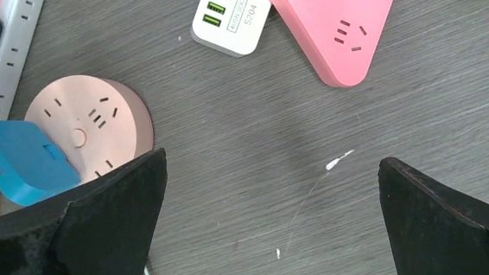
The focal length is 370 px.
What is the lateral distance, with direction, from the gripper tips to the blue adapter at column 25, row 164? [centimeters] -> left: 17 centimeters
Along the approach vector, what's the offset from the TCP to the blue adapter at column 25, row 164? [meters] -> about 0.05 meters
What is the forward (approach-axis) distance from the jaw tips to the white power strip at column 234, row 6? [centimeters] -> about 15 centimeters
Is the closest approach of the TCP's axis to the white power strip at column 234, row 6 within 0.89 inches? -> no
